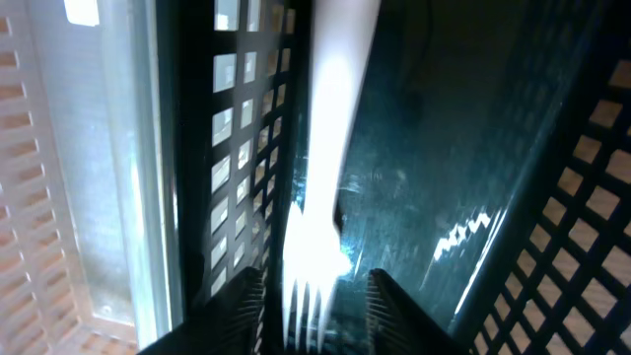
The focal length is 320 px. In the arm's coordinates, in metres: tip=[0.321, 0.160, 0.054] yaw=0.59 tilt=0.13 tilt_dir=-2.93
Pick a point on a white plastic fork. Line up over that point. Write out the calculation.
White plastic fork: pixel (330, 128)
Going straight down, the gripper lands at: (328, 204)
Offset right in the picture ≈ 0.000 m
Offset up in the picture ≈ 0.036 m
Picture right, in the arm's axes = (cos(yaw), sin(yaw)) = (cos(0.59), sin(0.59)) = (0.831, 0.556)
Picture up, in the arm's axes = (-sin(yaw), cos(yaw)) = (-0.556, 0.831)
Move = offset right · picture right + offset up · picture up = 0.000 · (0.831, 0.556) + 0.036 · (-0.556, 0.831) = (-0.020, 0.030) m
Goal = tip + move = (0.321, 0.160) + (-0.020, 0.030) = (0.301, 0.190) m
Distance to move = √((-0.020)² + 0.030²) = 0.036 m
Lined up before moving (within 0.02 m)? 0.036 ≥ 0.02, so no
